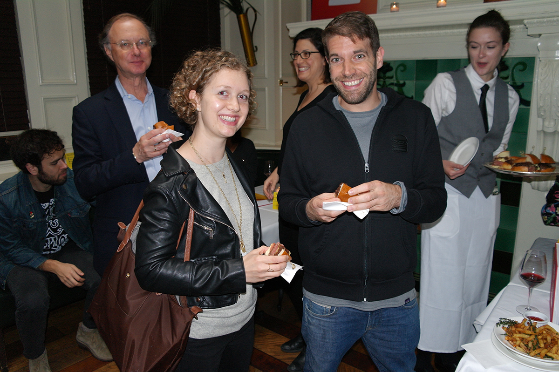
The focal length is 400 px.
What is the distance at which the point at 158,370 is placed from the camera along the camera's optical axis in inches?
48.9

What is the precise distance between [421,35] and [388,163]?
101 inches

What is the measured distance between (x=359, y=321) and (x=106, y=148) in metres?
1.49

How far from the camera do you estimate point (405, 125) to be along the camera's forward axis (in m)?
1.53

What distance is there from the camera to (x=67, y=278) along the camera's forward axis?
2646mm

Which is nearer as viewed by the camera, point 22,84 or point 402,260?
point 402,260

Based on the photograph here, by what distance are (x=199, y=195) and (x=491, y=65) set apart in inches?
82.7

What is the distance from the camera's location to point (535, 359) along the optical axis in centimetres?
122

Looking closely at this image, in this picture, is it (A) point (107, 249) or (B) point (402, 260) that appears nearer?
(B) point (402, 260)

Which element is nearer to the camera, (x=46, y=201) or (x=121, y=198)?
(x=121, y=198)

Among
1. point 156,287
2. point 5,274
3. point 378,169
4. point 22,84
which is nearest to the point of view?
point 156,287

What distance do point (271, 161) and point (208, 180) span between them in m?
2.06

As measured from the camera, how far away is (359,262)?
4.86 feet

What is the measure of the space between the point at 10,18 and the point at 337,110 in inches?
115

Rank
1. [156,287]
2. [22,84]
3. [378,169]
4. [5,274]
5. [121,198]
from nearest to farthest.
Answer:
[156,287] → [378,169] → [121,198] → [5,274] → [22,84]

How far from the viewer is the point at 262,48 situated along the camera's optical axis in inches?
180

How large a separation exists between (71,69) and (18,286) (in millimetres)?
1926

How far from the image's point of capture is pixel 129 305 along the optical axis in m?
1.27

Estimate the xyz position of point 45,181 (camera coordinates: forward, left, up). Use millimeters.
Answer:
(2781, 1622, 29)

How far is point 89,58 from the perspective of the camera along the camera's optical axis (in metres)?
3.63

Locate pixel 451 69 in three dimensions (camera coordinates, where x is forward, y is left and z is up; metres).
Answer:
(3.52, -1.51, 1.02)

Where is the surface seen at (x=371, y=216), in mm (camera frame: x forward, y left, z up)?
(1486, -341, -112)

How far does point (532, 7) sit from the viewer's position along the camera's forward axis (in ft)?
9.48
